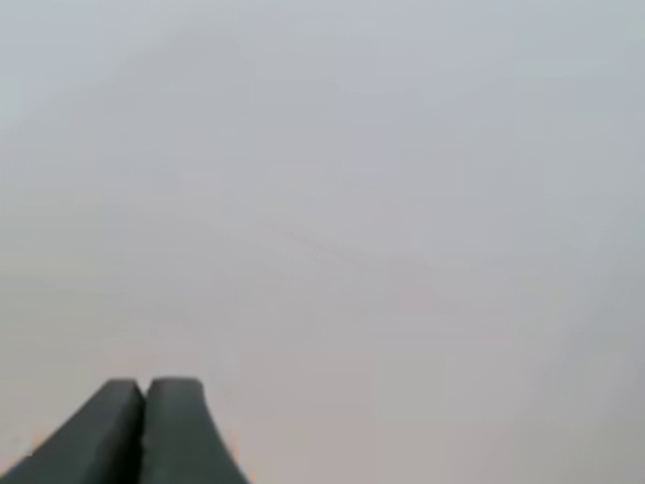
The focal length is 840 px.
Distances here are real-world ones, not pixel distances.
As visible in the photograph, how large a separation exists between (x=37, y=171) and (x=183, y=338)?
127 mm

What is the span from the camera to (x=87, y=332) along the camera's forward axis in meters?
0.477

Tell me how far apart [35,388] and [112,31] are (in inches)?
8.37

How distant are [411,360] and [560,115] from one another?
16.3 centimetres

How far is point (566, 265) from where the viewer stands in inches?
19.45

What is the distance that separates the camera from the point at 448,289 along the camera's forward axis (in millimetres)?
491

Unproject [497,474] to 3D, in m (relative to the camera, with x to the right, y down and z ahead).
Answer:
(0.104, 0.139, 0.521)

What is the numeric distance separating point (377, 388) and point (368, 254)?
0.266 ft

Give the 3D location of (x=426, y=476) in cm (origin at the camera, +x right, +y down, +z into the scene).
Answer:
(6.1, 14.0, 51.7)

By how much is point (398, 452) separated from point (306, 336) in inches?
3.63

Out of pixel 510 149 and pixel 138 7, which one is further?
pixel 510 149

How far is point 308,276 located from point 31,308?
0.527ft

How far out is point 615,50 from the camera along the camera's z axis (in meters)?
0.467

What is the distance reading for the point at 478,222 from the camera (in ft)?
1.584

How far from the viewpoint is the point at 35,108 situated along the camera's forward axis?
44.3 centimetres

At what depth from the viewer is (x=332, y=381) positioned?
1.633ft

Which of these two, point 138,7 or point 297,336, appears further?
point 297,336

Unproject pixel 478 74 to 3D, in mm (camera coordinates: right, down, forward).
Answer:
(85, -93, 462)

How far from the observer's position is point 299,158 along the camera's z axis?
1.522ft

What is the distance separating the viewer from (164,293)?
47.5 centimetres
